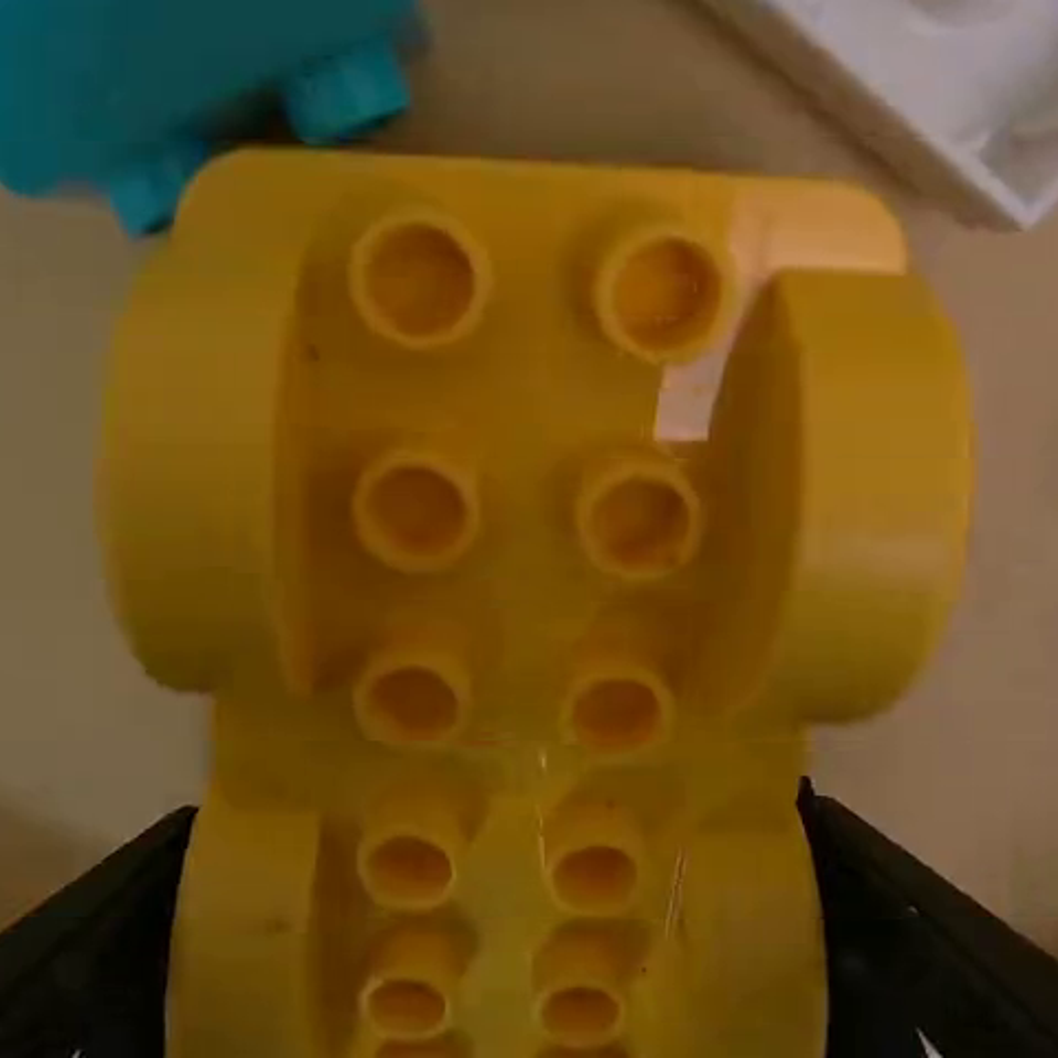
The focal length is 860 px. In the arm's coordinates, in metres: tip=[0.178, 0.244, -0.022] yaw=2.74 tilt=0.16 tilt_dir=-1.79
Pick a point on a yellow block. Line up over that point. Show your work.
Yellow block: pixel (536, 486)
Where the gripper would land: (503, 849)
Gap right in the image ~ 0.003 m
Gap up in the image ~ 0.045 m
Image right, in the arm's axes = (cos(yaw), sin(yaw)) = (cos(2.74), sin(2.74)) = (-0.920, 0.391)
Image up, in the arm's axes = (-sin(yaw), cos(yaw)) = (-0.391, -0.920)
Move = gap right * image right + gap up * image up = 0.003 * (-0.920, 0.391) + 0.045 * (-0.391, -0.920) = (-0.020, -0.040) m
Target = tip + move = (0.178, 0.244) + (-0.020, -0.040) = (0.158, 0.204) m
Distance to move = sqrt((-0.020)**2 + (-0.040)**2) = 0.045 m
Lined up already (within 0.02 m)? 0.045 >= 0.02, so no
